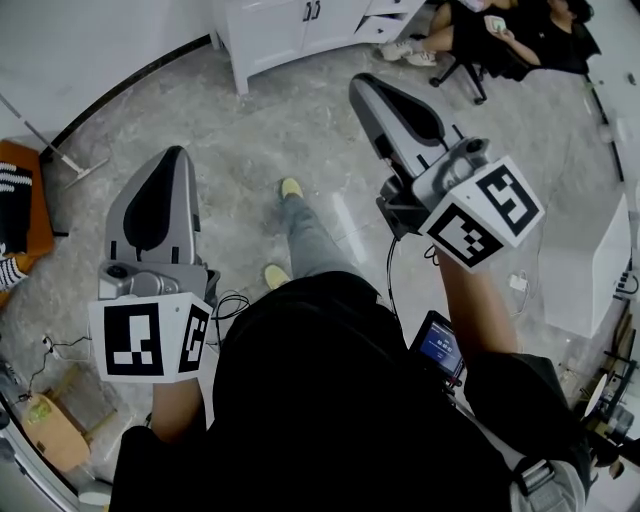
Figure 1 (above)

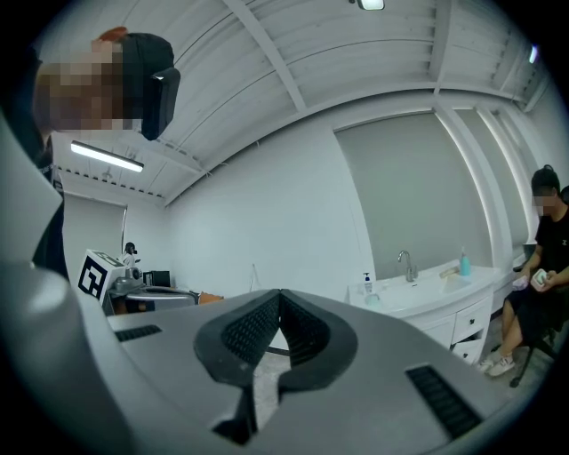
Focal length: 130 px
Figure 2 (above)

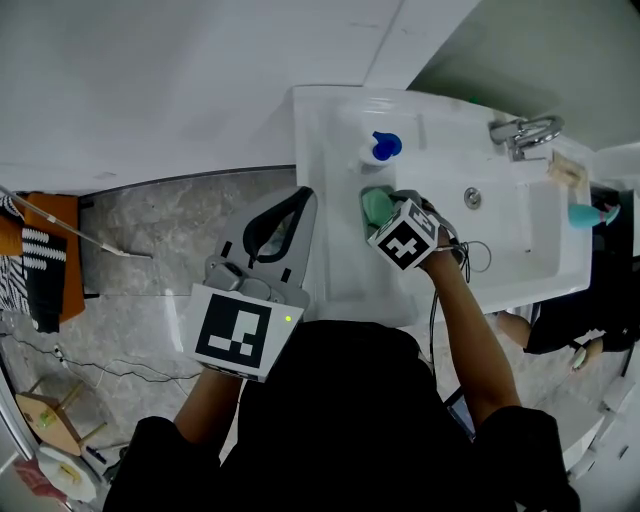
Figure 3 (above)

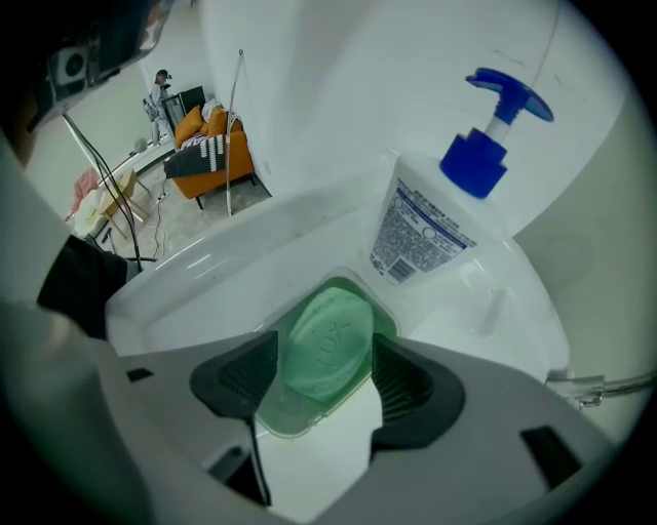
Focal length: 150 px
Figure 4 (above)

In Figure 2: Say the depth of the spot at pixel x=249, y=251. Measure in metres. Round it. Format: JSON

{"value_m": 1.6}

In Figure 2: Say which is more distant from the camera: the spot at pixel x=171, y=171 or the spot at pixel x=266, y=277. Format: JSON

{"value": "spot at pixel x=171, y=171"}

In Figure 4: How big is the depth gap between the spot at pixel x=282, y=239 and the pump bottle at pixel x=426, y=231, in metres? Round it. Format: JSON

{"value_m": 0.1}

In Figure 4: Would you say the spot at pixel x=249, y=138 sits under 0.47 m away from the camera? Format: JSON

{"value": false}

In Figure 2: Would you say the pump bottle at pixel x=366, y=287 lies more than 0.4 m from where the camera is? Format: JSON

{"value": true}

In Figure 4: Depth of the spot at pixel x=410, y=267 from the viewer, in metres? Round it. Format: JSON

{"value_m": 0.1}

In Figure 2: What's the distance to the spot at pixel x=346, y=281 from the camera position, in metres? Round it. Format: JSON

{"value_m": 1.1}

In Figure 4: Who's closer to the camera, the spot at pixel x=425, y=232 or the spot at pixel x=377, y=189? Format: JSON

{"value": "spot at pixel x=425, y=232"}

